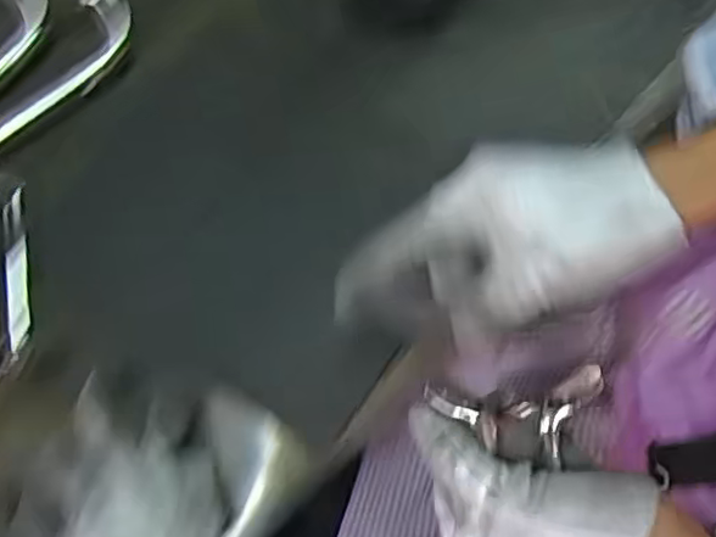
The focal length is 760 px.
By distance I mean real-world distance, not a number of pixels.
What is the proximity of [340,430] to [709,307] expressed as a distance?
20.3cm

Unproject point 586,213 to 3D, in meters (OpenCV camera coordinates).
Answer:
(0.087, -0.021, 0.288)

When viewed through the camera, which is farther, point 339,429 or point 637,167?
point 339,429

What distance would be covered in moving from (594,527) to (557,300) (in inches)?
3.50

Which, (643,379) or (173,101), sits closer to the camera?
(643,379)

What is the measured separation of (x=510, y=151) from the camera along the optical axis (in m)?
0.312

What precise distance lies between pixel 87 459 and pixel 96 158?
18.2 centimetres

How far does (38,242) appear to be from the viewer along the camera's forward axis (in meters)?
0.432

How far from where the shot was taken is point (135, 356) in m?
0.428

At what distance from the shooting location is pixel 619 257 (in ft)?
0.948

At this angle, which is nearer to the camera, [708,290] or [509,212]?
[509,212]

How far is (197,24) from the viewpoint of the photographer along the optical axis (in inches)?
18.28

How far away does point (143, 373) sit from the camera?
1.393ft

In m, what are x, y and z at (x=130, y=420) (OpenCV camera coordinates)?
(-0.107, 0.072, 0.363)

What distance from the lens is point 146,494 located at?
0.352 m

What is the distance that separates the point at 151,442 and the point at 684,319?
0.269 m

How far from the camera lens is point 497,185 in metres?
0.300

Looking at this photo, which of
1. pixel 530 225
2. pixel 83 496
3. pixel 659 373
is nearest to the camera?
pixel 530 225

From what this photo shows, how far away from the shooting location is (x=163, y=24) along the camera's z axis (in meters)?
0.469

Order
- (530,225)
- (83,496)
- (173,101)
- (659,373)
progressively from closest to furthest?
(530,225)
(83,496)
(659,373)
(173,101)

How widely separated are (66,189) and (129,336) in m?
0.093

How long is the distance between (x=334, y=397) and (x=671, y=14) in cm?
31.4

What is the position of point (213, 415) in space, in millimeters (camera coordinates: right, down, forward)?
(-79, 81, 423)
